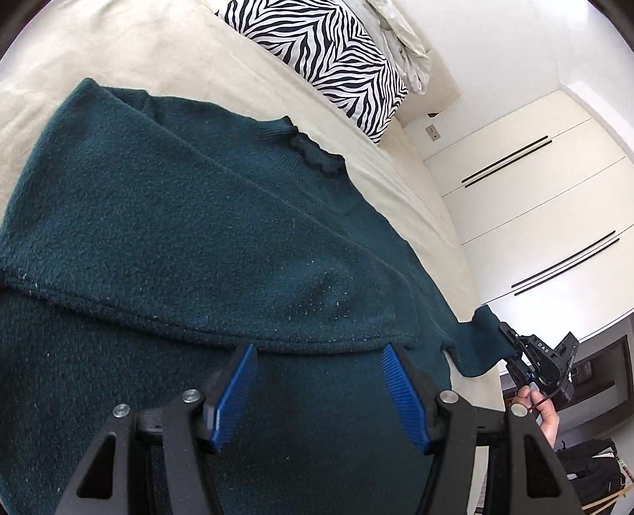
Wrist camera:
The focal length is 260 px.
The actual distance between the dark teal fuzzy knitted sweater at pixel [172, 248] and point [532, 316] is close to 191.7 centimeters.
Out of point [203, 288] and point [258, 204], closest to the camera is point [203, 288].
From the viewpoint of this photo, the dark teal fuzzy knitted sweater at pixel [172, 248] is 12.1 centimeters away.
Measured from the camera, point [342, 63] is 52.6 centimeters away.
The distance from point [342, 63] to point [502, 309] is 172.9 centimeters.
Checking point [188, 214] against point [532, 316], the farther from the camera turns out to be point [532, 316].
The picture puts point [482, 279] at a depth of 158.4 centimeters.
